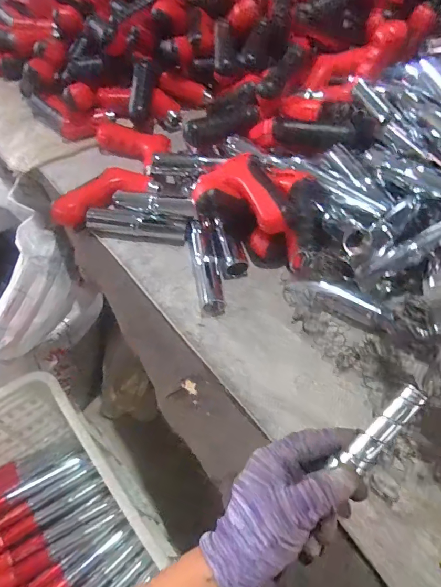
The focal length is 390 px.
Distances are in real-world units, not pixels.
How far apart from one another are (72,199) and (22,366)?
383 millimetres

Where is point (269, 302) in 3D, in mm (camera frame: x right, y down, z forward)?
(55, 10, 448)

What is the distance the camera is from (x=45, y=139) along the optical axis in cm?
61.6

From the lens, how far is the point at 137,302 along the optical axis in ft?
1.459

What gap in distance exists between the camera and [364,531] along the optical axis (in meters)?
0.323

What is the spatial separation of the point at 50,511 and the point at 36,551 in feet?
0.221

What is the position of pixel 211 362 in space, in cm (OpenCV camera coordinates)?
(-0.9, 7.1, 40.5)

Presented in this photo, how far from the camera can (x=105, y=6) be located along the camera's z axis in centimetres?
71.1

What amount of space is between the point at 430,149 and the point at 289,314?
9.55 inches

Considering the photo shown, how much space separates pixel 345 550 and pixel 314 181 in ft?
1.195

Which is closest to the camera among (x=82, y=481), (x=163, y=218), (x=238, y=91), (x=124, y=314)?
(x=124, y=314)

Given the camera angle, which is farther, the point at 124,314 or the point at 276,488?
the point at 124,314

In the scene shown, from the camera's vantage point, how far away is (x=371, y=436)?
28.7 cm

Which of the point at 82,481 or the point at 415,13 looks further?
the point at 82,481

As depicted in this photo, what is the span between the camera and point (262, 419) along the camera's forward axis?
0.375m

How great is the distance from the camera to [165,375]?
1.312 ft

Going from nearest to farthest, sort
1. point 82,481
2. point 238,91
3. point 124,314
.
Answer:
point 124,314, point 238,91, point 82,481

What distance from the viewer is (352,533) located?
12.62 inches

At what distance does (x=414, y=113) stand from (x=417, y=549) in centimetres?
43.6

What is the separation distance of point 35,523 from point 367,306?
0.748 metres

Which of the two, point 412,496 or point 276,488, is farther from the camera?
point 412,496

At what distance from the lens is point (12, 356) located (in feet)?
2.220

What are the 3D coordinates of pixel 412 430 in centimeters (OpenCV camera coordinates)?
(17.9, 12.7, 36.7)
